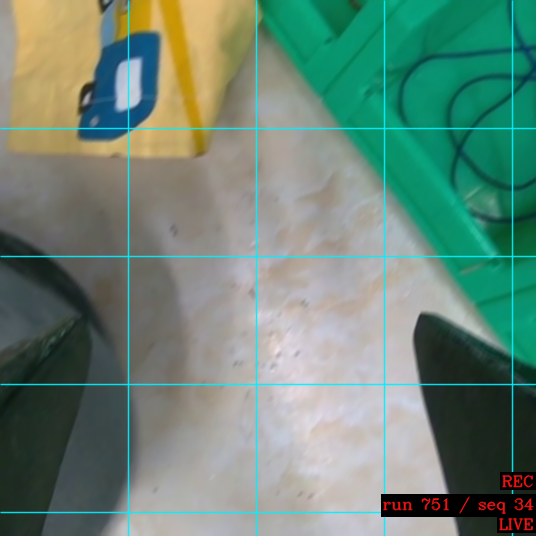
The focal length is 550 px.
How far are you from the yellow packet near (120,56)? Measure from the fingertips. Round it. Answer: 17cm.
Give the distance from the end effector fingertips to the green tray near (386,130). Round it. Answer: 13cm.
